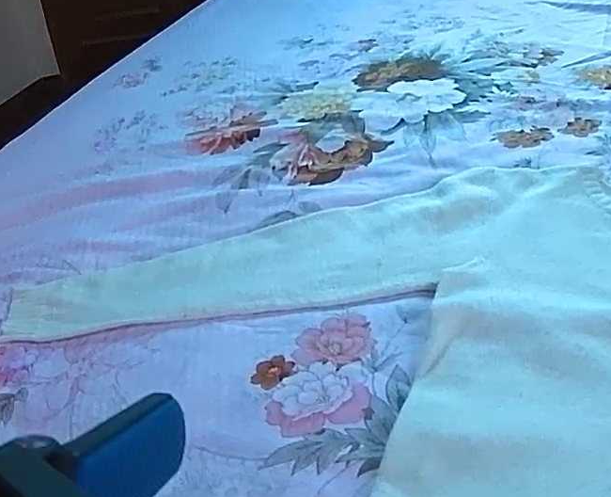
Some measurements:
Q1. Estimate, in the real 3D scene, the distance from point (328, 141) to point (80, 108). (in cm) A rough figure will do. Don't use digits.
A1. Forty-six centimetres

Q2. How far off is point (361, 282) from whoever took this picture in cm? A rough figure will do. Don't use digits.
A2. Fifty-six centimetres

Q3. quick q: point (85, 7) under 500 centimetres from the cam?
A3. Yep

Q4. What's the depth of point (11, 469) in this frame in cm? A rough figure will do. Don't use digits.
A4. Nine centimetres

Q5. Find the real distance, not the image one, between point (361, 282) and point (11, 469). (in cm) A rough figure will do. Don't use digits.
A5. Forty-eight centimetres

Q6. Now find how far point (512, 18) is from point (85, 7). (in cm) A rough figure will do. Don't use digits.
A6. Two hundred ten centimetres

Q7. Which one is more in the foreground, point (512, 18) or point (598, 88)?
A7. Point (598, 88)

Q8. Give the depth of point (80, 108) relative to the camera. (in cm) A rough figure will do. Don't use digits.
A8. One hundred three centimetres

